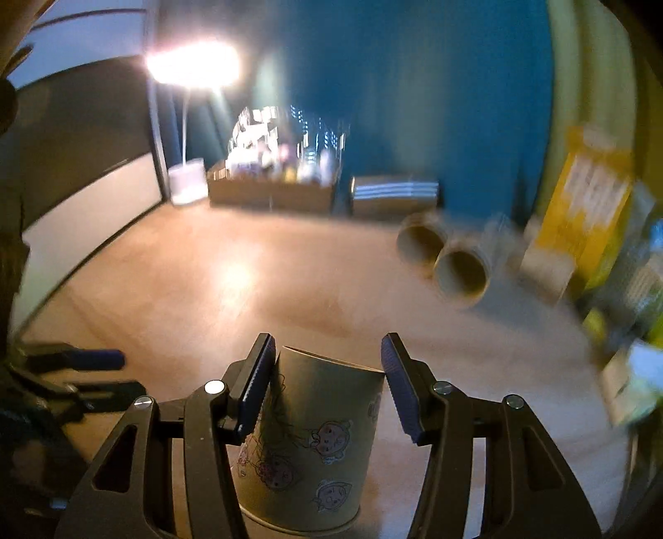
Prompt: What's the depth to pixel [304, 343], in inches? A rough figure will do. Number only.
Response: 9

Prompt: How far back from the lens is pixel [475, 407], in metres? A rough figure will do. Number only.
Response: 0.07

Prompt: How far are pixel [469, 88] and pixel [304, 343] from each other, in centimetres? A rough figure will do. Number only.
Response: 50

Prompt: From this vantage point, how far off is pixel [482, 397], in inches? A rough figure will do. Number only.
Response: 7

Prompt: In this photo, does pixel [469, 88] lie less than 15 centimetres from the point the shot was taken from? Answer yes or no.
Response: no

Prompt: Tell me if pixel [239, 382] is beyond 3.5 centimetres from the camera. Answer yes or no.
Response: yes

